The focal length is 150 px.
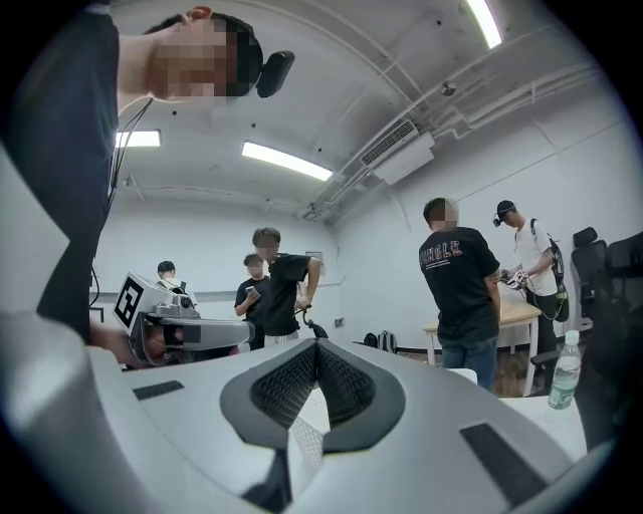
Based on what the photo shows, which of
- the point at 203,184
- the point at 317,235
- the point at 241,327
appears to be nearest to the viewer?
the point at 241,327

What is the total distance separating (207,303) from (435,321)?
9.909ft

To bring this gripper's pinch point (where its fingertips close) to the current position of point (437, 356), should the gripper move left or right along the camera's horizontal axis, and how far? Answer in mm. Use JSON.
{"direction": "right", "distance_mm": 1806}

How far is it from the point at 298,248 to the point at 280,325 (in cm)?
226.4

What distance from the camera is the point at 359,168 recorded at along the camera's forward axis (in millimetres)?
2586

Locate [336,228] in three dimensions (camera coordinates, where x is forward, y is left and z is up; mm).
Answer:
(3927, -426, 906)

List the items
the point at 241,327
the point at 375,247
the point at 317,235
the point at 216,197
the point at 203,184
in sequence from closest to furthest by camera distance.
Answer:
the point at 241,327 < the point at 203,184 < the point at 216,197 < the point at 375,247 < the point at 317,235

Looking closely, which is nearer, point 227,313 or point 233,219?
point 227,313

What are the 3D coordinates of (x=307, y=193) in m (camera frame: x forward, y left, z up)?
(3.061, 0.256, 1.485)

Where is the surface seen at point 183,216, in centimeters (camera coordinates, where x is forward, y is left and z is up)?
(199.2, 230.5, 78.6)

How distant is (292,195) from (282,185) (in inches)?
12.22

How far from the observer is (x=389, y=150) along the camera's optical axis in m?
1.726

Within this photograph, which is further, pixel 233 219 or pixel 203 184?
pixel 233 219

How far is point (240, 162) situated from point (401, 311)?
3668 millimetres

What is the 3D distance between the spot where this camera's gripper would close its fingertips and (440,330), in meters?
0.993

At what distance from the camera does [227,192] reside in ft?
6.971

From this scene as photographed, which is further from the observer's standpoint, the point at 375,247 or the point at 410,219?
the point at 375,247

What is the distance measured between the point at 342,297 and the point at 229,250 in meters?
2.656

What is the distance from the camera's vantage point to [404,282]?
7.987 feet

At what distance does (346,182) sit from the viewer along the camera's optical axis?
8.737ft

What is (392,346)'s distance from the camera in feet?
7.640

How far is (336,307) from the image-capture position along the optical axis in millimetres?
3433

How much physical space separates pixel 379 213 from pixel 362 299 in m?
1.846

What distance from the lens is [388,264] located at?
270.6 cm

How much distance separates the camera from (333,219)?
12.796 ft

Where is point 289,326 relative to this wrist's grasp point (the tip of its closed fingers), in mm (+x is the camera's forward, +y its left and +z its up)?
(1019, 228, -449)

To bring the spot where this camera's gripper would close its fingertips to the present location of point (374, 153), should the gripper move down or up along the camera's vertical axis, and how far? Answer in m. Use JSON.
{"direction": "up", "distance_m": 1.645}
